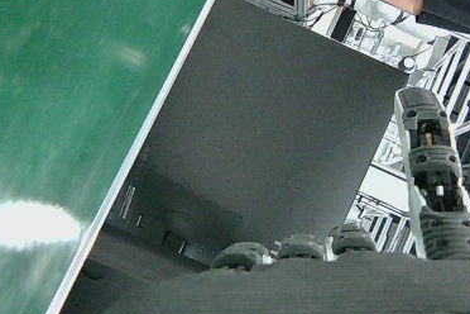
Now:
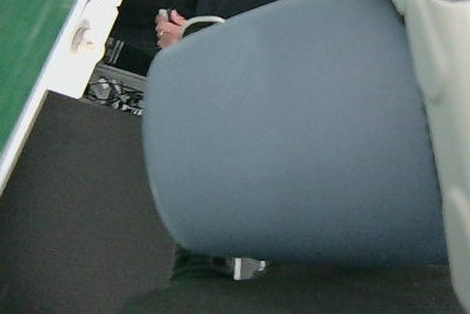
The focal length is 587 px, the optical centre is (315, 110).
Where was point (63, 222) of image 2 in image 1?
[201, 98]
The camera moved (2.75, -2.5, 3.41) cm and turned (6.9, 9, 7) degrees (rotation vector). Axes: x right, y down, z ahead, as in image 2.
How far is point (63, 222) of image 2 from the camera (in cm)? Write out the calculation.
In image 1: (201, 98)
Lens distortion: small
Without the rotation = (201, 98) rotated by (-6.9, -9, -7) degrees = (104, 191)
Parallax in x = 104 - 63 = 41 px
Pixels from centre = 104 - 315 = -211 px
Depth = (focal length × move right - pixels from centre × move ahead) / parallax = (587 × 2.75 - (-211) × 3.41) / 41 = (1614.25 - (-719.51)) / 41 = 2333.76 / 41 = 56.9 cm
